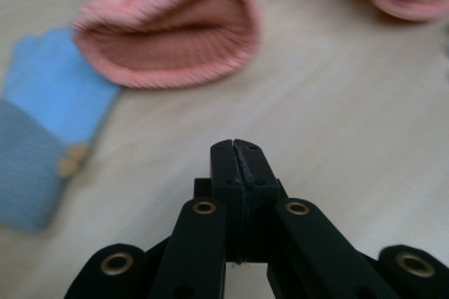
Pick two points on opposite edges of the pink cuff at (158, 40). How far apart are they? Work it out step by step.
Physical size ≈ 9.5 cm
Edges: (74, 40), (259, 40)
Apparent size = 259 - 74 = 185 px
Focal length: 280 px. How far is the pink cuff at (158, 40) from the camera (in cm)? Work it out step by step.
Depth = focal length · physical size / apparent size = 280 · 9.5 / 185 = 14.4 cm
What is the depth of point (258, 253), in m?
0.078
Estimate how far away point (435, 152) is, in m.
0.140
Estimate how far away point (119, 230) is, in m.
0.133
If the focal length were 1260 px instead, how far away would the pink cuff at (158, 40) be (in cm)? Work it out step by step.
Depth = focal length · physical size / apparent size = 1260 · 9.5 / 185 = 64.7 cm
